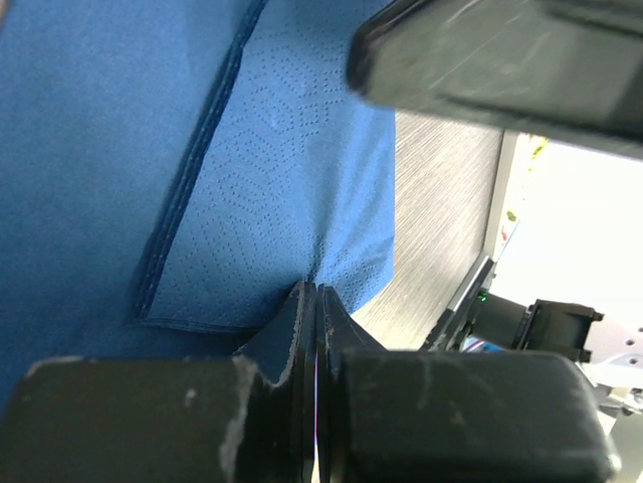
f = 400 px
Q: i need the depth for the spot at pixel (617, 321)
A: 15.7 in
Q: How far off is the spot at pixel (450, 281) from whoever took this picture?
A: 15.3 in
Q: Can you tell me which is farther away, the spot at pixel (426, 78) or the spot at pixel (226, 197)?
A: The spot at pixel (226, 197)
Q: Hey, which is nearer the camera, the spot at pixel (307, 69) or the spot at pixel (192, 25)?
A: The spot at pixel (192, 25)
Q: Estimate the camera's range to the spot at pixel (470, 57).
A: 2.9 in
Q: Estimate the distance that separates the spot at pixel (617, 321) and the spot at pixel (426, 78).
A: 17.5 in
